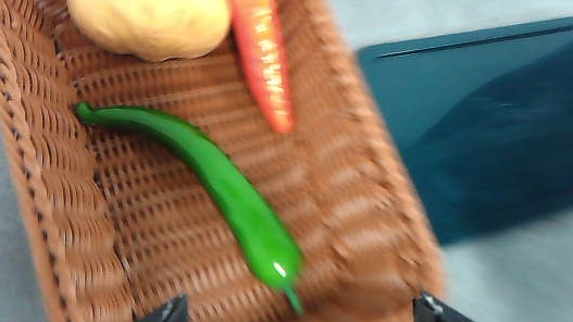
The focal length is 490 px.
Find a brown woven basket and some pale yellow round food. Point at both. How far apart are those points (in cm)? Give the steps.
Brown woven basket: pixel (383, 264), depth ≈ 29.2 cm
Pale yellow round food: pixel (148, 1), depth ≈ 28.2 cm
Offset in the image plane ≈ 20.3 cm
Depth offset = 29.2 − 28.2 = 1.0 cm
Distance = √(offset in the image plane² + depth offset²) = √(20.3² + 1.0²) = 20.3 cm
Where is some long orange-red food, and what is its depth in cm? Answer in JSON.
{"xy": [258, 29], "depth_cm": 31.2}
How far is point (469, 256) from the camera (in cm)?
35.5
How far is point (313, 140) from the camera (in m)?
0.323
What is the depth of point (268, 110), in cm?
32.4
